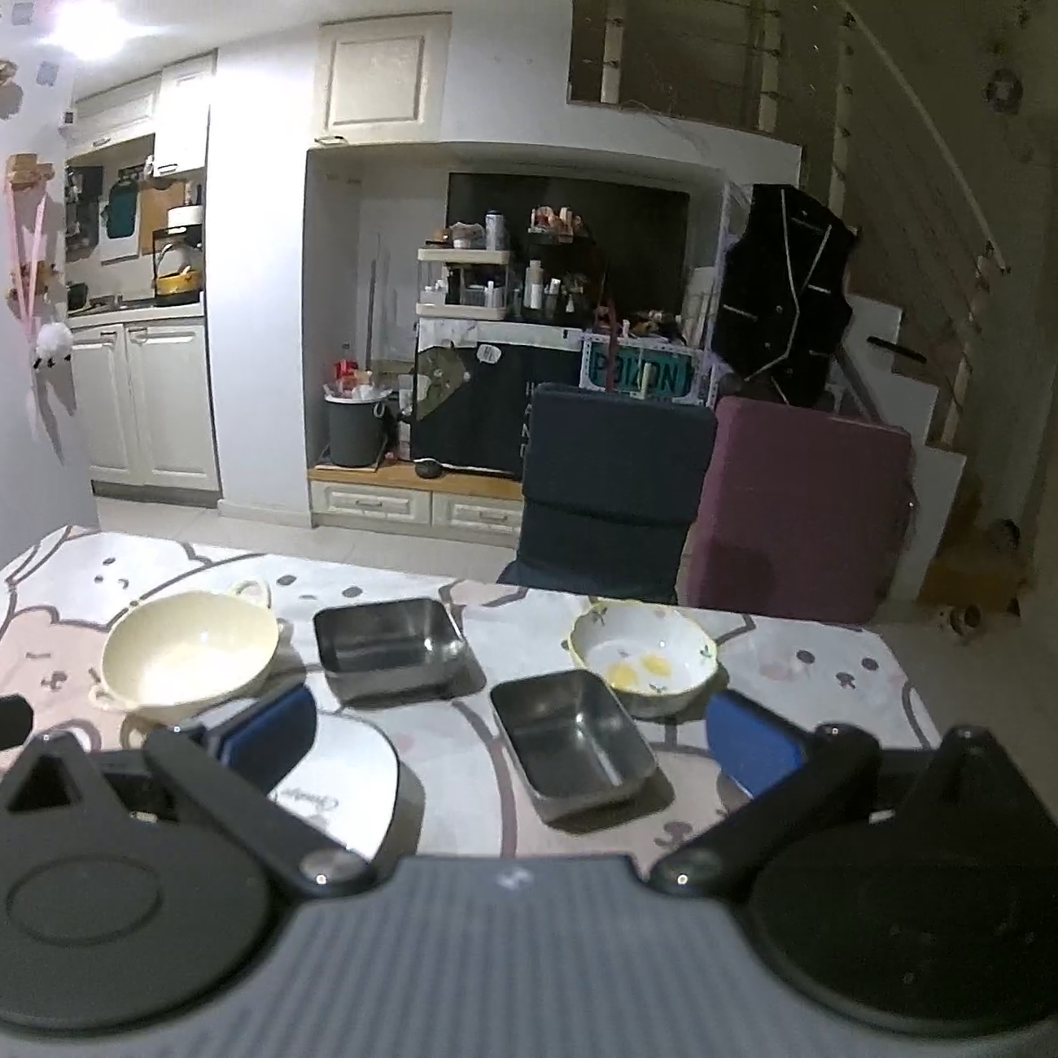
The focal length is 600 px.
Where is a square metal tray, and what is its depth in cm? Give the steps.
Position in the image: (583, 754)
Endpoints: (516, 762), (627, 714)
Size in the image = √((627 - 516)² + (762 - 714)²) = 121 px
Actual size ≈ 10.2 cm
Depth = focal length · actual size / size in the image = 600 · 10.2 / 121 = 50.6 cm
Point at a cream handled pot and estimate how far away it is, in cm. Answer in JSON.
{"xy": [189, 652], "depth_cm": 55.0}
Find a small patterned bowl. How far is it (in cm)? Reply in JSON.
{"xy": [650, 652], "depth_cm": 62.2}
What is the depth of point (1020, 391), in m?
2.068
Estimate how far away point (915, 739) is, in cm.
50.3
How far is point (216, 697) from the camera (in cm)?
44.1
